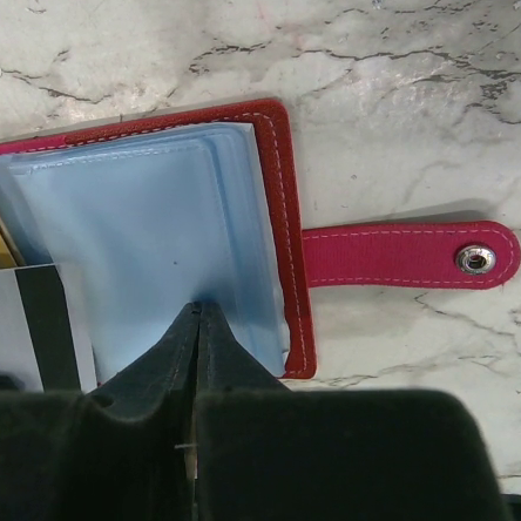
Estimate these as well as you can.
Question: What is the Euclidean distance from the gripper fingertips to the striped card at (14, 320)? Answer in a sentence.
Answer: The striped card at (14, 320) lies roughly 0.058 m from the fingertips.

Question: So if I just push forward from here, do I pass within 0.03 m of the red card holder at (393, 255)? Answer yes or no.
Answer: no

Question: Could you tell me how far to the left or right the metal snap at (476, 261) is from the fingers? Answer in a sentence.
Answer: The lateral move that lines the hand up with the metal snap at (476, 261) is 0.077 m to the right.

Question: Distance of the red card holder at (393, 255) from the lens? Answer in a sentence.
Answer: The red card holder at (393, 255) sits 0.134 m from the camera.

